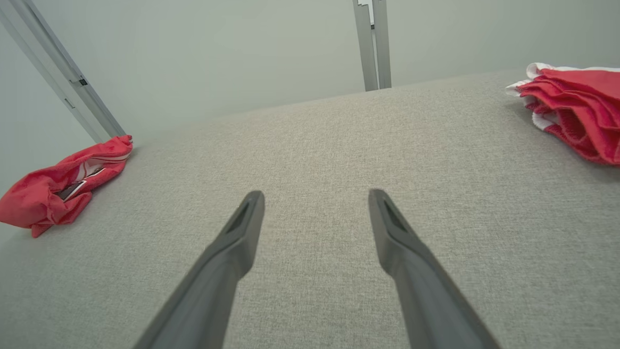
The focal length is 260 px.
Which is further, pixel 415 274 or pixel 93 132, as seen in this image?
pixel 93 132

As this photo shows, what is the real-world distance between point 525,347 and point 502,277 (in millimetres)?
42

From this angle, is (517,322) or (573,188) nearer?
(517,322)

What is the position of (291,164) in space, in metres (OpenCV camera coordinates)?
(-0.022, -0.012, 0.327)

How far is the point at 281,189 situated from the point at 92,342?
0.750 feet

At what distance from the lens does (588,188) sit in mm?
203

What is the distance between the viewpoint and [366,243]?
21.8 cm

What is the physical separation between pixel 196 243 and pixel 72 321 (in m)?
0.15

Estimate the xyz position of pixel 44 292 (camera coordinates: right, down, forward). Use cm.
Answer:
(-30.9, 13.7, 28.6)

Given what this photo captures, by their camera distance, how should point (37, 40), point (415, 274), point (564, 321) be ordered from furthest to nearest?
1. point (37, 40)
2. point (564, 321)
3. point (415, 274)

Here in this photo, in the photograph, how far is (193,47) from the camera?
788mm

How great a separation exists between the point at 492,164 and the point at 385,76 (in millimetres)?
566

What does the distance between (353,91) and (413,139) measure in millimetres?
523

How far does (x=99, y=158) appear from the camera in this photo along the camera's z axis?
1.440 feet

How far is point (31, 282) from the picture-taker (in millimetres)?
302

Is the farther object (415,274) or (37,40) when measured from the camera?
(37,40)

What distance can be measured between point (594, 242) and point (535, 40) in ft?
2.21

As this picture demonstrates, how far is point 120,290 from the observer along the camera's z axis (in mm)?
255

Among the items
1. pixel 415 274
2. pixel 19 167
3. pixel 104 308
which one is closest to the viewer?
pixel 415 274

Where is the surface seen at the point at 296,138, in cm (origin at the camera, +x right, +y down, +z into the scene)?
(-1.9, -5.1, 37.6)

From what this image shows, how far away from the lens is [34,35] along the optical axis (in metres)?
0.78

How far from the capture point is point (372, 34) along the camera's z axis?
0.68 meters

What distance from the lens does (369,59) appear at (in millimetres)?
722
